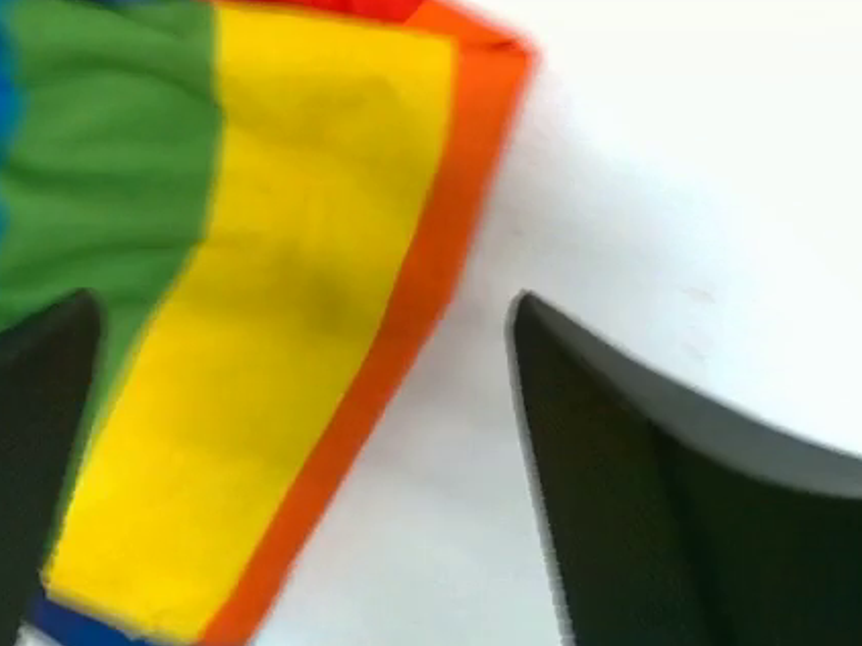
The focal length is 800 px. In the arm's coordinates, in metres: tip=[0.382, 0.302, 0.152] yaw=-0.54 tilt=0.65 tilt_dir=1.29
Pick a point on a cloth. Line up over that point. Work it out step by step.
Cloth: pixel (88, 64)
Spot straight below the gripper: (388, 174)
Error right in the image ≈ -0.099 m
Error up in the image ≈ 0.034 m
Image right, in the arm's axes = (cos(yaw), sin(yaw)) = (cos(-0.54), sin(-0.54)) = (0.858, -0.514)
Image up, in the arm's axes = (-sin(yaw), cos(yaw)) = (0.514, 0.858)
Move = error right × image right + error up × image up = -0.099 × (0.858, -0.514) + 0.034 × (0.514, 0.858) = (-0.067, 0.080) m
Target = tip + move = (0.382, 0.302) + (-0.067, 0.080) = (0.315, 0.382) m
Length of the move = √((-0.067)² + 0.080²) = 0.104 m
Lined up before the move (within 0.02 m)? 0.104 ≥ 0.02, so no
